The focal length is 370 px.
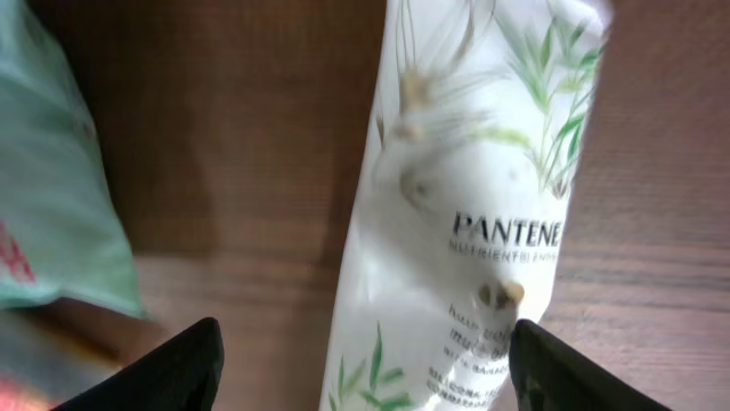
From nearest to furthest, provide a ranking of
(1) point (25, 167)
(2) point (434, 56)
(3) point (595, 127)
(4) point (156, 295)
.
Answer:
1. (2) point (434, 56)
2. (1) point (25, 167)
3. (3) point (595, 127)
4. (4) point (156, 295)

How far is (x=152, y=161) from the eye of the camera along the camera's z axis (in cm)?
13.3

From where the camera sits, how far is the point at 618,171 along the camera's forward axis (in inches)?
5.14

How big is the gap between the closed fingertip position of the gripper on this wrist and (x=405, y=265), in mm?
24

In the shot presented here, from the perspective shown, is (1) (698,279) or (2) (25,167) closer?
(2) (25,167)

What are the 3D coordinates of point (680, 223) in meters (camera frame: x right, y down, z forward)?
(0.119, 0.007, 0.136)

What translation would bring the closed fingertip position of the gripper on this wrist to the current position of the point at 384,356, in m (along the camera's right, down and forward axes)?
(0.008, 0.014, 0.023)

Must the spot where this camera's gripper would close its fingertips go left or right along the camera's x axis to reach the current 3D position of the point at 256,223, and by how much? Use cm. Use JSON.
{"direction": "left", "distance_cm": 4.0}

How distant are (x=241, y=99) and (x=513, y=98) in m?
0.09

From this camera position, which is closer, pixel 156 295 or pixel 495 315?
pixel 495 315

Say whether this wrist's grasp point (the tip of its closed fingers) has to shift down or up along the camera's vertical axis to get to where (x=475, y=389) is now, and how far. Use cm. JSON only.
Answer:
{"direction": "down", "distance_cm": 1.8}

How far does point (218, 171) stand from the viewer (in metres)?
0.13

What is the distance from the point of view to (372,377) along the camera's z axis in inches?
4.74

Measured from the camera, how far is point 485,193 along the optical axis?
8.8cm

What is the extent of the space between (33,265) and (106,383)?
0.222ft

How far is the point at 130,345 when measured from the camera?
16.1cm

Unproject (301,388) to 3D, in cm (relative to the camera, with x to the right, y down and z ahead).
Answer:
(-2.7, 8.4, 16.7)

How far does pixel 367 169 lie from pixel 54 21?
113mm

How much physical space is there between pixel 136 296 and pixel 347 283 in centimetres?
7.5

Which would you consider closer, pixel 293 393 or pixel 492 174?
pixel 492 174

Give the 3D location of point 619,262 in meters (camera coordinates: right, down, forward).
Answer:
(0.100, 0.022, 0.142)

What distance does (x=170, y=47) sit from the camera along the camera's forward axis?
120 millimetres

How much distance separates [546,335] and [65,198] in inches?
5.48

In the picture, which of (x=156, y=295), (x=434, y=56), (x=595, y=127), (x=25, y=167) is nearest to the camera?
(x=434, y=56)

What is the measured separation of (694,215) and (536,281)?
0.09 m

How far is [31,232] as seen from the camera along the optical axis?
4.14 inches

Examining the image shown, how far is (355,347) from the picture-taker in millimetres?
127
